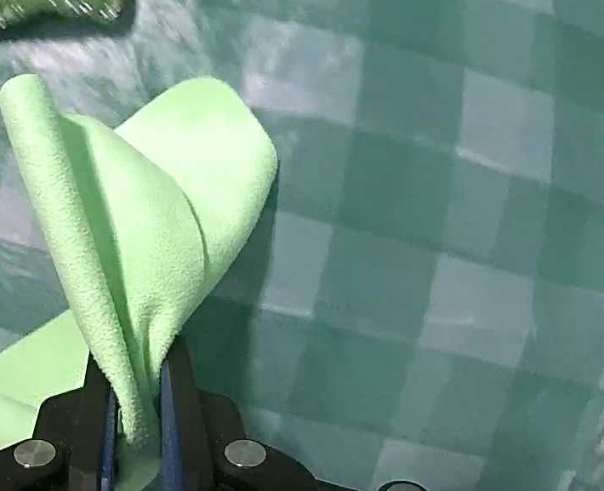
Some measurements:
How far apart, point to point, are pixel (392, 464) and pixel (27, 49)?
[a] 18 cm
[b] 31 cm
a
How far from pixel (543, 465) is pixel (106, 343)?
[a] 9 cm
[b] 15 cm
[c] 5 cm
b
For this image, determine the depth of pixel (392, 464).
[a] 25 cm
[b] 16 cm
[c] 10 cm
b
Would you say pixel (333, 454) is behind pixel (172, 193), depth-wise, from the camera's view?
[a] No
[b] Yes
b
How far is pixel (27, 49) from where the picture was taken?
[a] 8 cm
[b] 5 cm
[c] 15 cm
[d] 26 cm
c
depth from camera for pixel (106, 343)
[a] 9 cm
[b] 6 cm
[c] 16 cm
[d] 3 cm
a
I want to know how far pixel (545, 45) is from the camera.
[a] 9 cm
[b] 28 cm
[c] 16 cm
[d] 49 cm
c
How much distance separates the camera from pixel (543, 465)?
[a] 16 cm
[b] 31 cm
a
